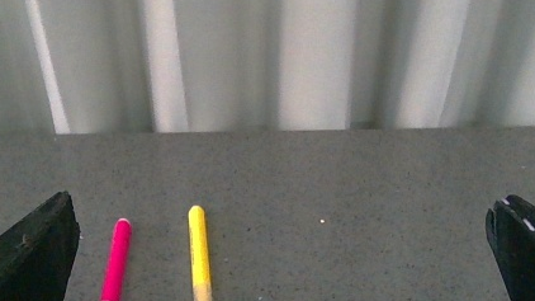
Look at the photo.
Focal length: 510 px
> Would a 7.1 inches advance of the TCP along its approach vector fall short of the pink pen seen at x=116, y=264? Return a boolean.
True
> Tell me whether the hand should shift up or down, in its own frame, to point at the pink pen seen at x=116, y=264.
Down
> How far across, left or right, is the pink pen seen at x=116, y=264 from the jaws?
Left: 4.5 inches
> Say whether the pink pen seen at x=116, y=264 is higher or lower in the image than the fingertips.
Lower
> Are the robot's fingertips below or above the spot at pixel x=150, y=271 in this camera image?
Above
